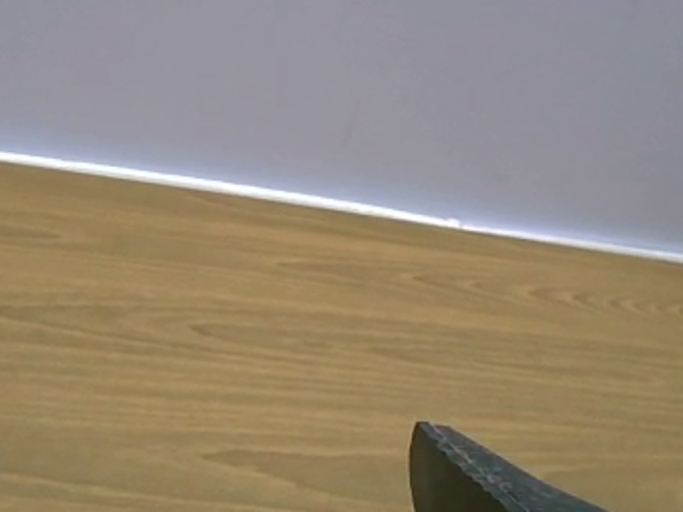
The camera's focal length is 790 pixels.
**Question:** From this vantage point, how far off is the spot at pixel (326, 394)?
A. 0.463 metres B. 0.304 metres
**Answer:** A. 0.463 metres

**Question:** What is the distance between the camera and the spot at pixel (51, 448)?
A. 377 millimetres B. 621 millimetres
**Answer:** A. 377 millimetres

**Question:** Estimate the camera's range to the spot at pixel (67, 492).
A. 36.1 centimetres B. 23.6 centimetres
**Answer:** A. 36.1 centimetres

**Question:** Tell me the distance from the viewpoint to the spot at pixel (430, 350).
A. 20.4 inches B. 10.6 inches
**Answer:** A. 20.4 inches

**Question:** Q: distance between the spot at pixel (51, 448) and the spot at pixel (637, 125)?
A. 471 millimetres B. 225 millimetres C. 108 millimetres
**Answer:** A. 471 millimetres

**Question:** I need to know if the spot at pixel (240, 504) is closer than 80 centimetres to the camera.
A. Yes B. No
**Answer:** A. Yes

